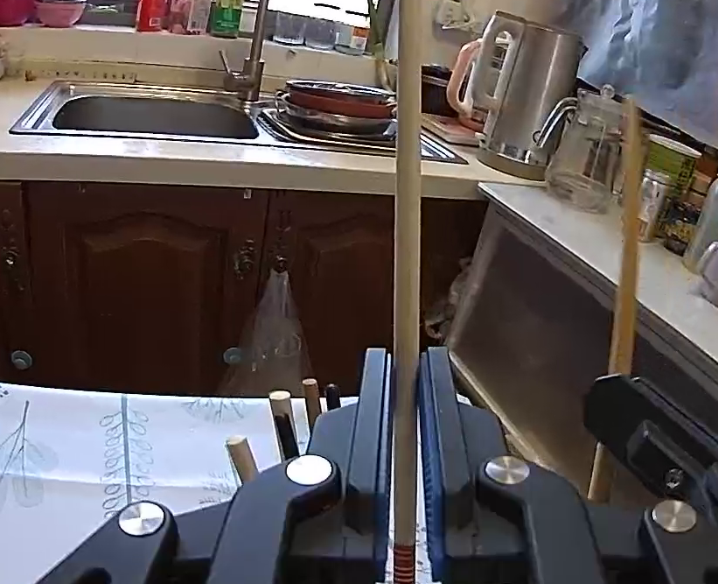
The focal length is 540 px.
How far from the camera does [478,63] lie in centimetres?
96.2

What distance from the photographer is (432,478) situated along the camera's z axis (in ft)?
0.29

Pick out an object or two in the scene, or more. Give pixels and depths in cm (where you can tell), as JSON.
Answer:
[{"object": "pale wooden chopstick", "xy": [407, 180]}, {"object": "steel sink", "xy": [154, 115], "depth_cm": 91.0}, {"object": "kettle", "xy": [526, 93], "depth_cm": 93.4}]

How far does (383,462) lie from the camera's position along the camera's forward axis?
3.63 inches

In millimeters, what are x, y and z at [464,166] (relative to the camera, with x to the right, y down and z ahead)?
(196, -230, 966)

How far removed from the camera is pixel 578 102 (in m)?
0.85

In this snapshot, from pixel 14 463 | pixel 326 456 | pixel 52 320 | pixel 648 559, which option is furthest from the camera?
pixel 52 320

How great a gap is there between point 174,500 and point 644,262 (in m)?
0.70

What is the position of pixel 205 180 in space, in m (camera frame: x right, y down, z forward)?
(-0.219, -0.154, 0.734)

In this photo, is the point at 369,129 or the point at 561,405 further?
the point at 369,129

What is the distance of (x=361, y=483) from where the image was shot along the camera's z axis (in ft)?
0.28

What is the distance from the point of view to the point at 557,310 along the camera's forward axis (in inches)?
30.54

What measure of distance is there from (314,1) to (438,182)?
0.71m

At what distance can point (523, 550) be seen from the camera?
71 millimetres

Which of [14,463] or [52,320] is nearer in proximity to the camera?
[14,463]

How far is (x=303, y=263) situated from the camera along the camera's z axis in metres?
0.87

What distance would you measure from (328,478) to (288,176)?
730 mm

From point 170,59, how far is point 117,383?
2.412ft
